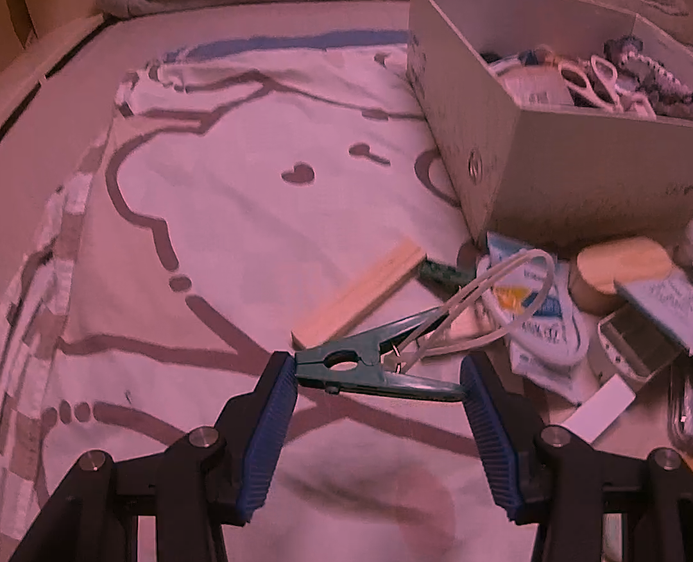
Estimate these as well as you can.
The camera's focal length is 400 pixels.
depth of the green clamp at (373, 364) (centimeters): 11.4
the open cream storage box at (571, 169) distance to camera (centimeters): 19.5
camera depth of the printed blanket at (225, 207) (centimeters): 26.6
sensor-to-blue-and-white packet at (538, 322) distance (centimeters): 19.4
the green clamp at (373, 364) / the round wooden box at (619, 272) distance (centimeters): 19.2
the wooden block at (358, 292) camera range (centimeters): 22.5
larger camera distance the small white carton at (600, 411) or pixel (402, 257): pixel (402, 257)
